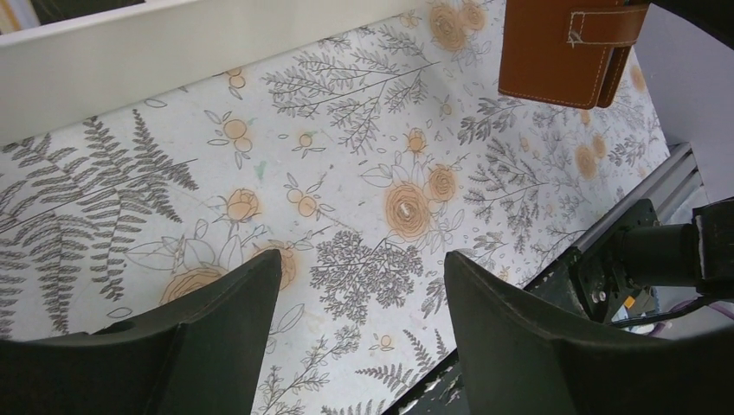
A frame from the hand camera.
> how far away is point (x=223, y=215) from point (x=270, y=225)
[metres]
0.026 m.
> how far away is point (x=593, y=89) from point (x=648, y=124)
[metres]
0.377 m.
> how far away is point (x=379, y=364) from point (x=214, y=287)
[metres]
0.164 m.
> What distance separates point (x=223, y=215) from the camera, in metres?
0.201 m.
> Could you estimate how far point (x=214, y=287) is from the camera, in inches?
4.0 in.
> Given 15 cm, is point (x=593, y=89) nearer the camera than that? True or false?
False.
